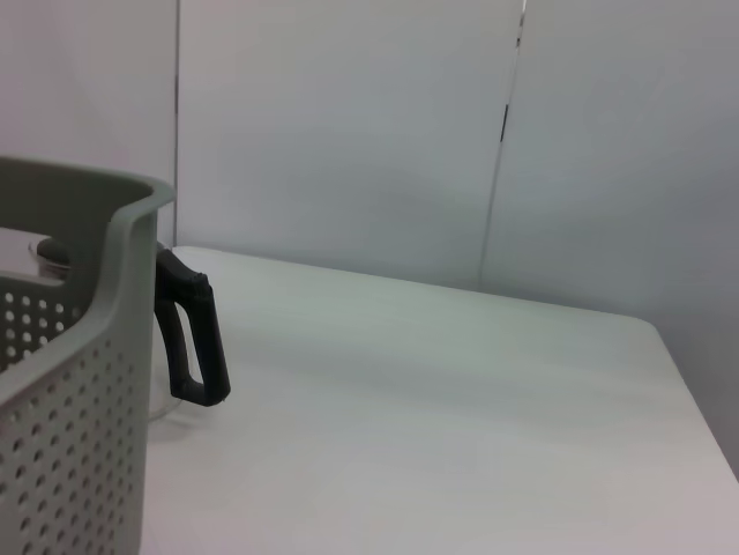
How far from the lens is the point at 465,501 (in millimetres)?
449

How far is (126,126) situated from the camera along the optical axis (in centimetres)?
85.8

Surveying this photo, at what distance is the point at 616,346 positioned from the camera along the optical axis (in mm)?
727

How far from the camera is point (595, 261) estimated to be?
83.0 cm

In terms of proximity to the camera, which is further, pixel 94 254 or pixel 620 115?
pixel 620 115

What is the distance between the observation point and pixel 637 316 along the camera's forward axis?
0.842 m

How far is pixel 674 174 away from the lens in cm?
78.4

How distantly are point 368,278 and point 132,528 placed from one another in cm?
53.3

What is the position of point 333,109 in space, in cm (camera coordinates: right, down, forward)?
(-3.4, -20.0, 81.7)

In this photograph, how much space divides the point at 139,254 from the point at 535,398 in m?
0.404

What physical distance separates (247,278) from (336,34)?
29.1 centimetres

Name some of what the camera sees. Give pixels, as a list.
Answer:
- black handle [191, 341]

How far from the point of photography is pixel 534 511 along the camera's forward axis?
0.448m

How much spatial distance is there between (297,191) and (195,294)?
1.370 ft

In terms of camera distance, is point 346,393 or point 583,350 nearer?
point 346,393

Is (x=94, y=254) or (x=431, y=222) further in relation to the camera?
(x=431, y=222)

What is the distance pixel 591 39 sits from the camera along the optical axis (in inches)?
29.69

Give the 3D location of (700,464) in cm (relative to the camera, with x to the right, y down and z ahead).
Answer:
(25.2, 13.6, 52.9)
